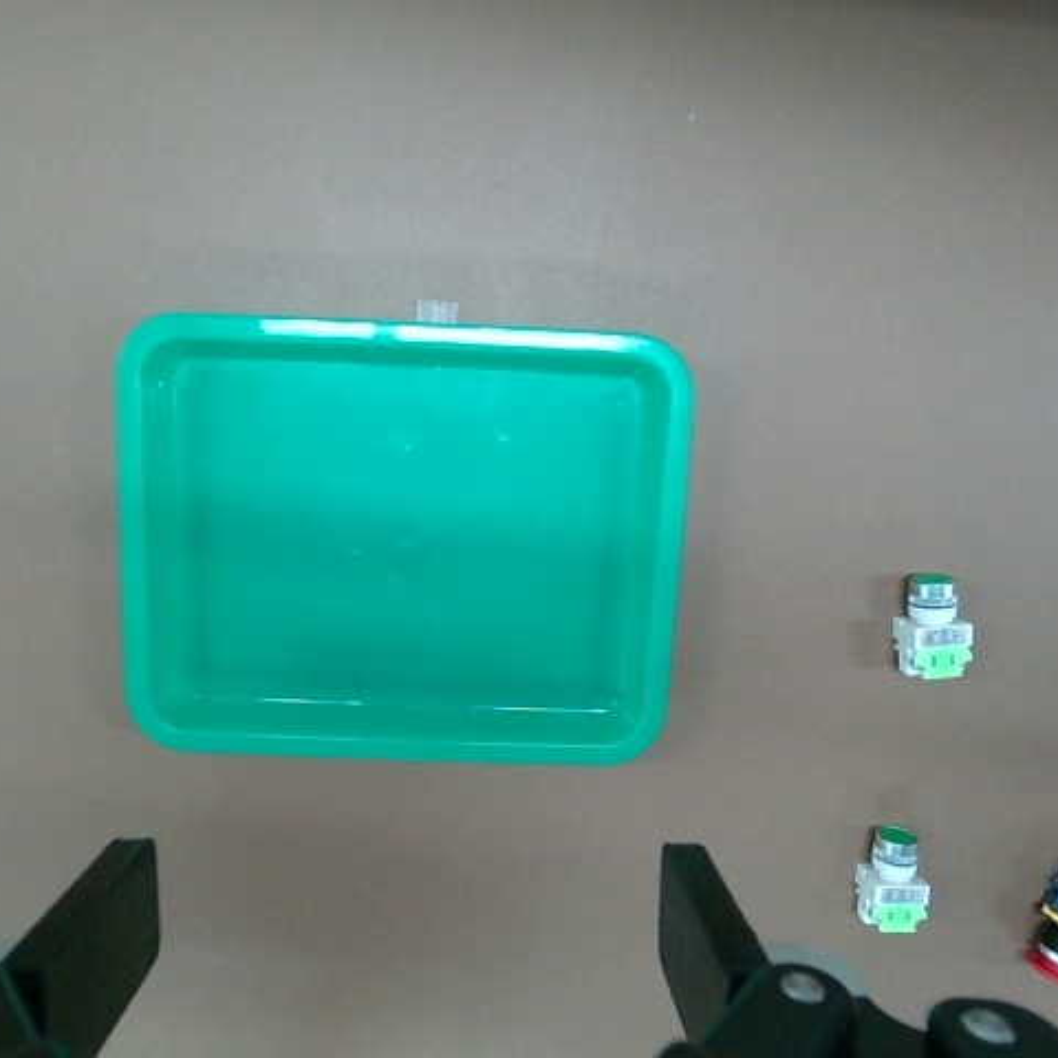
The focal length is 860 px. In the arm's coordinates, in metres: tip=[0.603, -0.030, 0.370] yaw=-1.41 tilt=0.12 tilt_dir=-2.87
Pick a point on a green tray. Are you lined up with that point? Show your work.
Green tray: at (402, 534)
Spot straight below the gripper: (440, 515)
Offset right in the picture ≈ -0.024 m
Offset up in the picture ≈ -0.011 m
Picture right, in the arm's axes = (cos(yaw), sin(yaw)) = (cos(-1.41), sin(-1.41)) = (0.160, -0.987)
Picture up, in the arm's axes = (-sin(yaw), cos(yaw)) = (0.987, 0.160)
Move = offset right * picture right + offset up * picture up = -0.024 * (0.160, -0.987) + (-0.011) * (0.987, 0.160) = (-0.015, 0.022) m
Target = tip + move = (0.603, -0.030) + (-0.015, 0.022) = (0.588, -0.008) m
Distance to move = sqrt((-0.015)^2 + 0.022^2) = 0.027 m
Lined up (within 0.02 m)? 0.027 >= 0.02, so no
